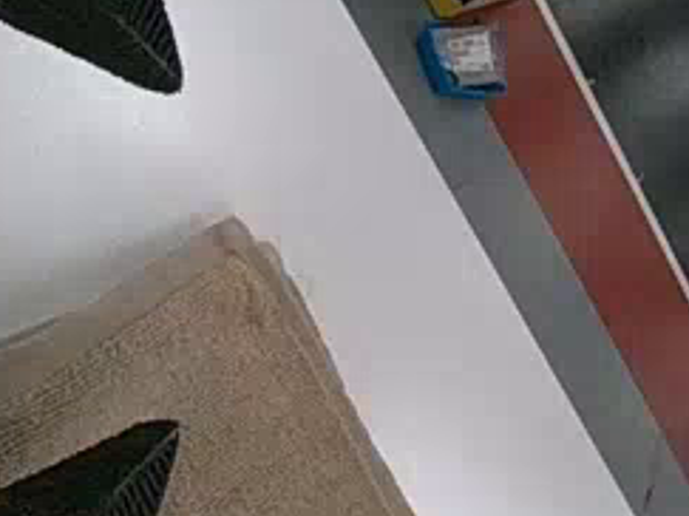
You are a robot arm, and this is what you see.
what is the distance from camera to the point at (579,245) minus the distance to the point at (338,182) 1.81 m
what is the distance from camera to the point at (540,194) minus the distance to the point at (228,387) 1.82 m
what is the distance from camera to the point at (628,38) minus the distance to the point at (542,211) 1.23 m
How far is the towel at (267,443) located from the point at (228,387)? 0.03 m
What's the range from the camera to the towel at (267,443)? 0.28 m
Not the pixel distance, the real one: how far is the point at (338,182) from the point at (602,259)? 2.15 m
Please report the distance between the lens and the point at (602,259). 2.26 m
Roughly how far is the point at (579,245) from the point at (540,194) in the actual scene? 0.26 m
